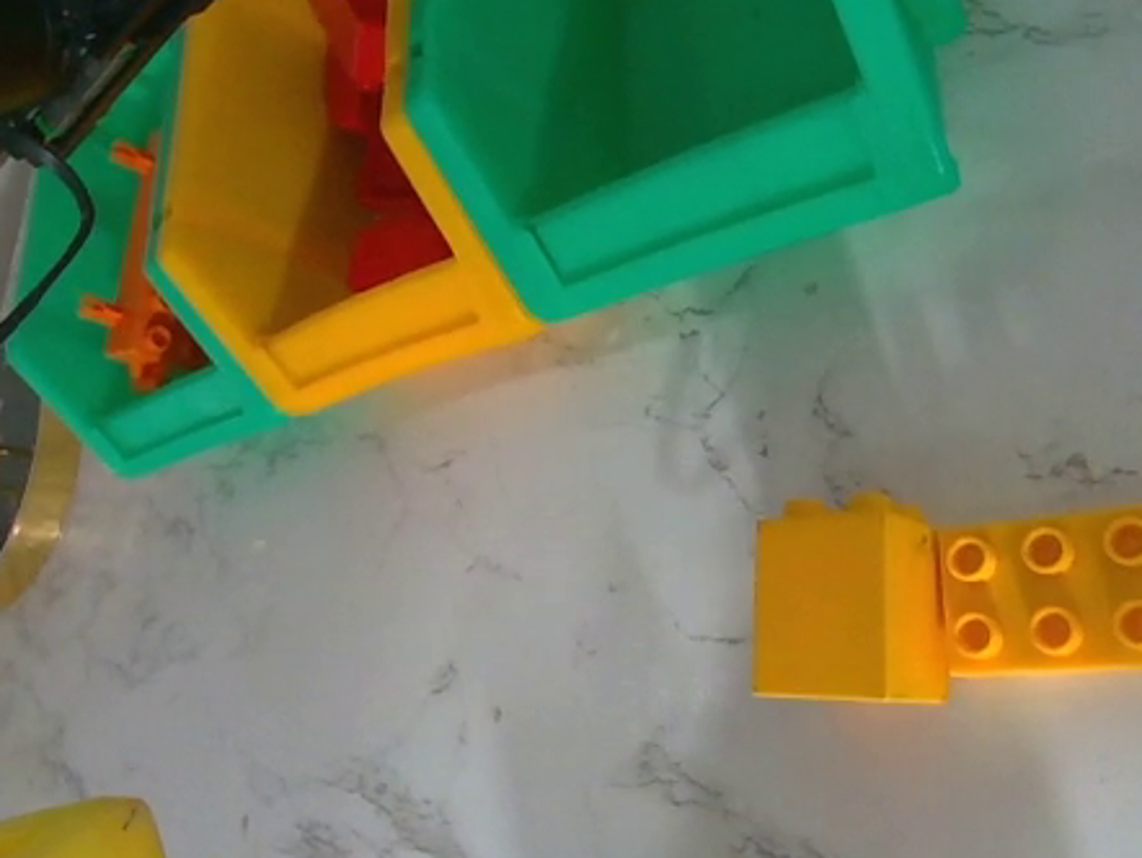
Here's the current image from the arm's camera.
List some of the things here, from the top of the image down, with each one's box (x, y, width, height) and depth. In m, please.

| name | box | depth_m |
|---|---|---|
| green plastic bin | [10, 34, 274, 444] | 0.409 |
| red toy block | [326, 54, 56, 83] | 0.361 |
| red toy block | [357, 129, 56, 85] | 0.367 |
| orange plastic toy | [80, 134, 129, 259] | 0.390 |
| red toy block | [349, 196, 103, 96] | 0.325 |
| yellow toy block | [754, 494, 194, 209] | 0.209 |

